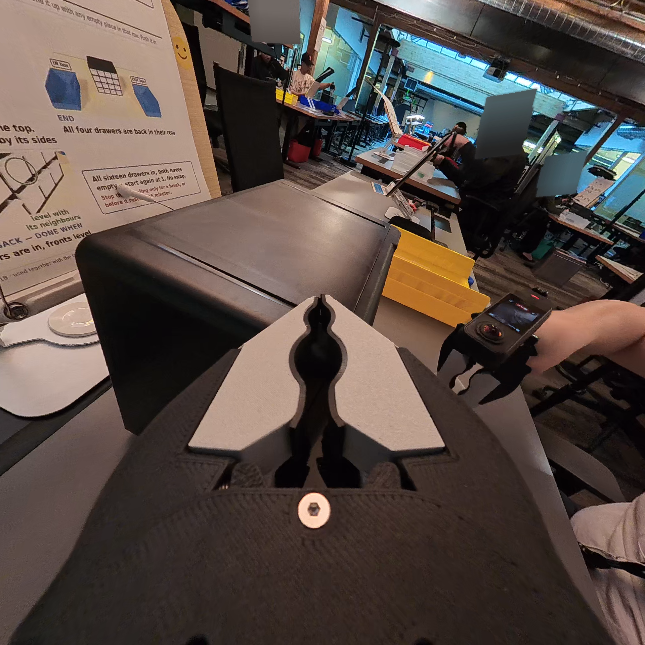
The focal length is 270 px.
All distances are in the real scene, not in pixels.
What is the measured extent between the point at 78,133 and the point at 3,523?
0.988ft

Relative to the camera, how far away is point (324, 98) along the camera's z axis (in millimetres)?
4716

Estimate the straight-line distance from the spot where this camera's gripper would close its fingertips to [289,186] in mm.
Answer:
215

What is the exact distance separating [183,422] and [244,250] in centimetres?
13.2

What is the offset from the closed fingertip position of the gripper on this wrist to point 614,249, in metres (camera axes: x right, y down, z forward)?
(4.464, -1.107, 3.983)

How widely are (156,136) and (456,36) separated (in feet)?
24.267

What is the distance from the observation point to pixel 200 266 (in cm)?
15.3

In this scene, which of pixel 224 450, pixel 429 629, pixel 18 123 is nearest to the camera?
pixel 429 629

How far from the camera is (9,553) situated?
19.3 cm

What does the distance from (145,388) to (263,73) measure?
15.967 feet

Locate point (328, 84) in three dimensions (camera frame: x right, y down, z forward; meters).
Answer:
(0.104, -3.969, 4.513)

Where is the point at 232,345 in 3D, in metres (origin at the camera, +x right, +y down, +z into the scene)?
(-0.048, 0.012, 0.144)

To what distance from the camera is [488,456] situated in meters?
0.062

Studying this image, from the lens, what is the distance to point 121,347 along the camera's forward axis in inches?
7.03

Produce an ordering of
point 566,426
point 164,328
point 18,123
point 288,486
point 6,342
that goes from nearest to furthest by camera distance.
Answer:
1. point 164,328
2. point 18,123
3. point 288,486
4. point 6,342
5. point 566,426

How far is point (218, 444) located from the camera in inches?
2.58

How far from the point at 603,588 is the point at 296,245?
58.2cm

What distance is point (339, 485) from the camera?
0.970ft

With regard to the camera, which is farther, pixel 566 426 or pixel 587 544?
pixel 566 426

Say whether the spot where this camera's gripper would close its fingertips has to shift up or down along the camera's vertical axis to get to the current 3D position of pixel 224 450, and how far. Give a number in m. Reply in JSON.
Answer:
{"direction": "down", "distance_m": 0.045}

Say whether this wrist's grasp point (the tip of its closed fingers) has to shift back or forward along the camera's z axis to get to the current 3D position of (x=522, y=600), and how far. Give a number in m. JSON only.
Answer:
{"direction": "back", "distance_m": 0.113}

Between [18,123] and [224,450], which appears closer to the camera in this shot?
[224,450]

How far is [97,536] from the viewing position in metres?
0.050

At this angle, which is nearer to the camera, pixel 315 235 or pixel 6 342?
pixel 315 235

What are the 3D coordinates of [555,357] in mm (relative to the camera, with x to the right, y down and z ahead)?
(293, 44, 340)

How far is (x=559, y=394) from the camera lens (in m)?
0.850

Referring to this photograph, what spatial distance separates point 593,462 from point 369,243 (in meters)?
0.766
